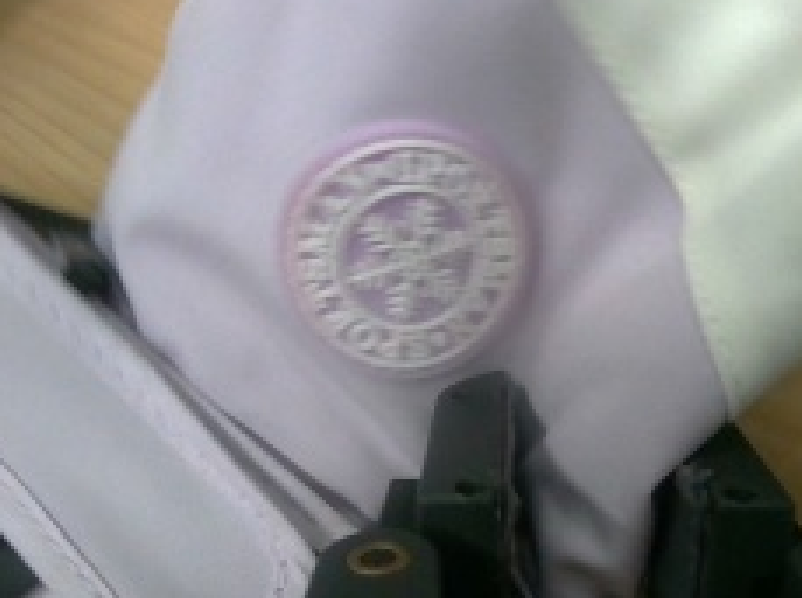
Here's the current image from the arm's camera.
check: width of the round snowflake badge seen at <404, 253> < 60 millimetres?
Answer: Yes.
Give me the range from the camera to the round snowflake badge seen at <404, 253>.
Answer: Estimated at 84 millimetres.
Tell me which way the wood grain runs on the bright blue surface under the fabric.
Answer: The surface is light brown, not blue; its grain runs diagonally.
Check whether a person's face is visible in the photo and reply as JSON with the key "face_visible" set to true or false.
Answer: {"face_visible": false}
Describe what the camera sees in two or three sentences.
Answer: Pale lilac and whitish fabric, possibly a garment or bag, lies on a light wood-grained surface. A round raised emblem sits on the lilac part, and black gripper parts show at the bottom of the view. The picture is somewhat blurry.
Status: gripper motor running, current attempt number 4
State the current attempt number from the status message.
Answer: Attempt 4
